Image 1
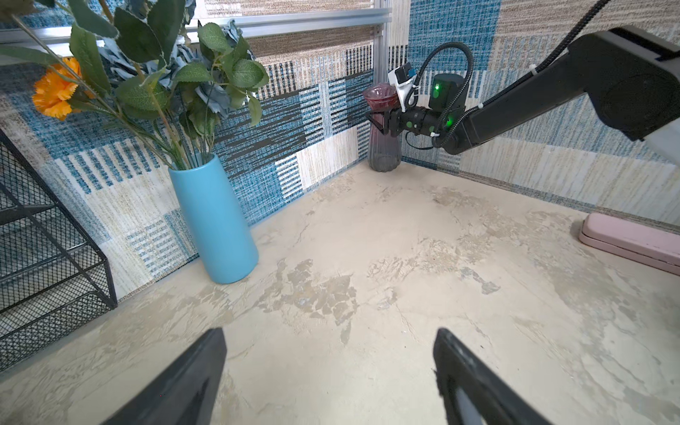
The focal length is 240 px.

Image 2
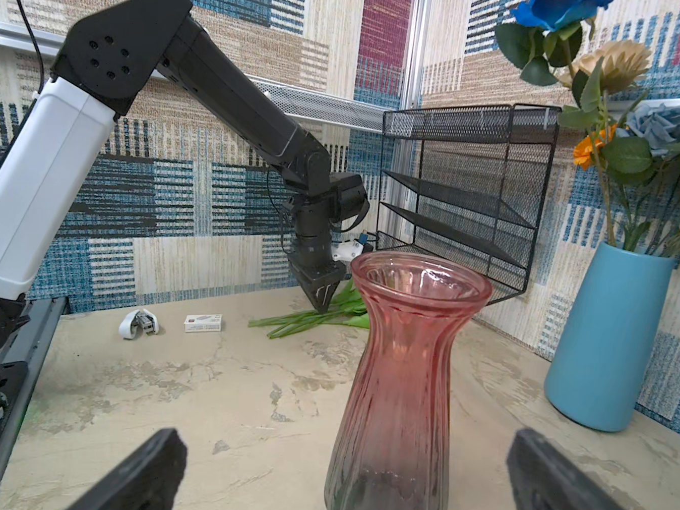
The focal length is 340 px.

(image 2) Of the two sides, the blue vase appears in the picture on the right.
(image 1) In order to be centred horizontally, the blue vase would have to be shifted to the right.
